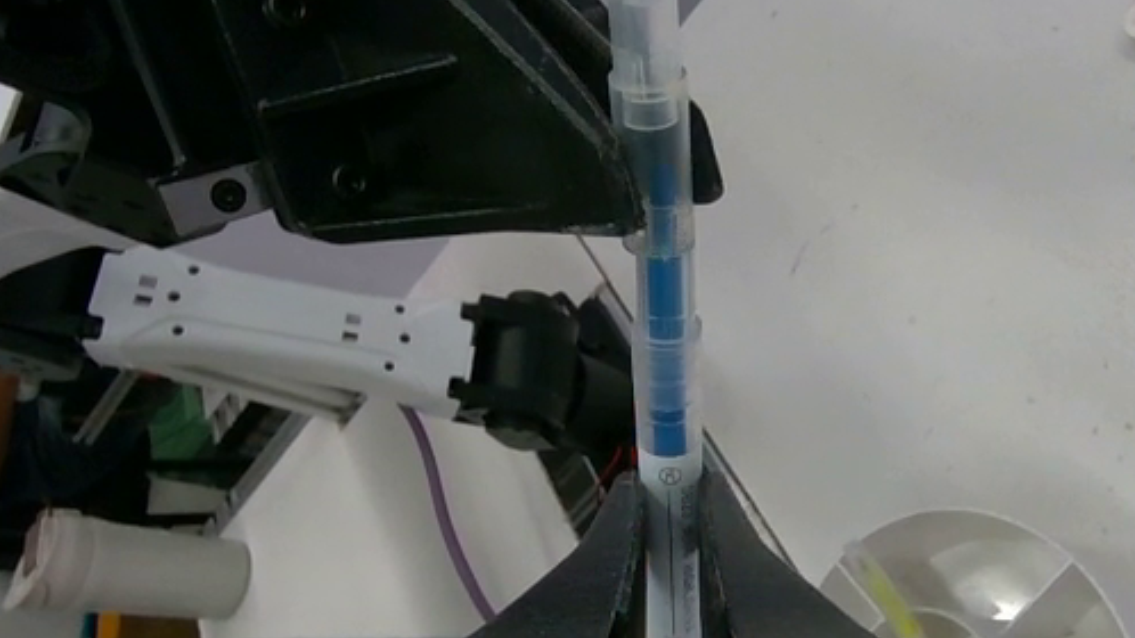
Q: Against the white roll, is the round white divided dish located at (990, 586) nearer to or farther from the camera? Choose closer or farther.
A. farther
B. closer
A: B
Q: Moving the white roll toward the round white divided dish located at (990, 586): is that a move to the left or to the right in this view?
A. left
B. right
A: B
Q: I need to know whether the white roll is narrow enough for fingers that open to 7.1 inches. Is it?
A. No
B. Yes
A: B
